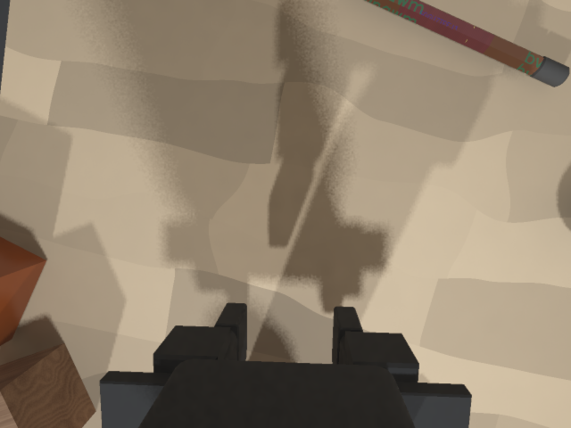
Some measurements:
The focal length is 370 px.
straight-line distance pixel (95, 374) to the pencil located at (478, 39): 242 millimeters
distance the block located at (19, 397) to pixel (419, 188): 198 millimeters
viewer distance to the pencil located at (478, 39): 153 millimeters
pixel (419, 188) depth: 170 millimeters
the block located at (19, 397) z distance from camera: 158 millimeters
